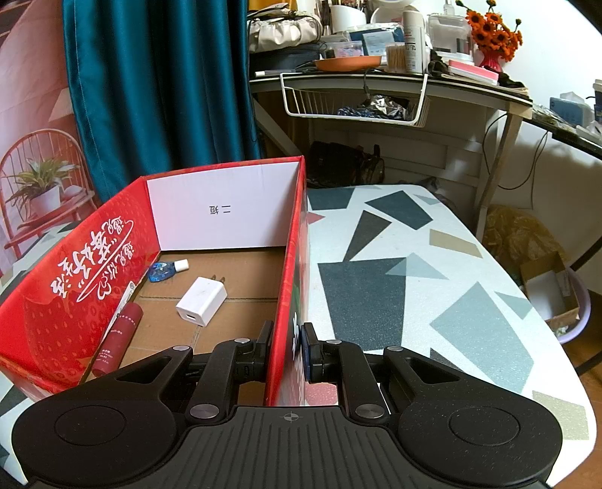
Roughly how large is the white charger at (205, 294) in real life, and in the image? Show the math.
Physical size ≈ 5.3 cm
Edges: (187, 321), (216, 280)
Size in the image = √((216 - 187)² + (321 - 280)²) = 50 px
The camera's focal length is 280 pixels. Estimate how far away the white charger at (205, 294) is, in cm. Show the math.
Distance from the camera = focal length · physical size / size in the image = 280 · 5.3 / 50 = 29.7 cm
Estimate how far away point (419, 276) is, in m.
0.32
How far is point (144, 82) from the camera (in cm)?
42.7
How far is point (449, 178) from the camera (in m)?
0.95
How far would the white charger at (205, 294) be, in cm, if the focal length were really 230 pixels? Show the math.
Distance from the camera = focal length · physical size / size in the image = 230 · 5.3 / 50 = 24.4 cm
